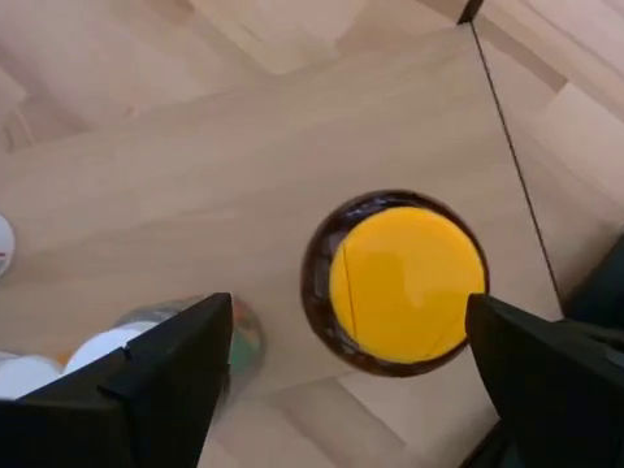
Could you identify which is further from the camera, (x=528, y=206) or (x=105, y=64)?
(x=105, y=64)

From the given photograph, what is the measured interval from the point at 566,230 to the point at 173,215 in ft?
0.893

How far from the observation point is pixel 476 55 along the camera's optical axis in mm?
268

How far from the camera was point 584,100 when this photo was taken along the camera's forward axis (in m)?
0.307

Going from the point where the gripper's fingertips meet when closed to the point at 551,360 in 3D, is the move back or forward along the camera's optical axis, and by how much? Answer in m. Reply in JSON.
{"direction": "back", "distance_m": 0.035}

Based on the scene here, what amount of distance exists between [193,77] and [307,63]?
9.0 cm

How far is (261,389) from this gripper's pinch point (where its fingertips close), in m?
0.171

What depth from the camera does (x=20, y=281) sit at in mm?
276

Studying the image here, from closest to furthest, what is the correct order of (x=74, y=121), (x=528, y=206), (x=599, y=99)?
(x=528, y=206)
(x=599, y=99)
(x=74, y=121)

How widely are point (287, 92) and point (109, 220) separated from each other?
0.143 m

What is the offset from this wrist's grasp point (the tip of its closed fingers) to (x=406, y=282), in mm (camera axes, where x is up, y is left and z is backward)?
(4, -18, -21)

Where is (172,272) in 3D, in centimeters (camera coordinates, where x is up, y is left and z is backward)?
(-2.4, 8.9, -26.9)

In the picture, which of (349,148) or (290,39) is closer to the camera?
(349,148)

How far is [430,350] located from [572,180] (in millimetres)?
244

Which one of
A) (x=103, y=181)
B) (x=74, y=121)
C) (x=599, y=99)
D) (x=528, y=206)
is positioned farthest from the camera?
(x=74, y=121)

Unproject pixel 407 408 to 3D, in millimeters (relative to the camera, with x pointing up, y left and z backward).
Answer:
(-122, -67, -292)

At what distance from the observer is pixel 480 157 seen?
10.31 inches

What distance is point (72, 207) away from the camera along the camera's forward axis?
27.8 centimetres

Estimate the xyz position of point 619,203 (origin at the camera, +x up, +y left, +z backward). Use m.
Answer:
(0.022, -0.219, -0.297)

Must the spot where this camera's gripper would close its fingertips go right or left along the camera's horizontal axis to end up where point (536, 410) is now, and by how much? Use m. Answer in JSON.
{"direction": "right", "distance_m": 0.031}

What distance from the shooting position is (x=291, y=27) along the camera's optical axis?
32.9 centimetres

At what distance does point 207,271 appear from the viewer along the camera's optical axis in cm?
26.7

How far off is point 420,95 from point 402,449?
238mm

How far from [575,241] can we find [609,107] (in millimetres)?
103

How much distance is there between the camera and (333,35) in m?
0.326

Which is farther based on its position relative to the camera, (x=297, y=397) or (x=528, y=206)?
(x=297, y=397)

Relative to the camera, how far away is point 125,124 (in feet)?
0.925
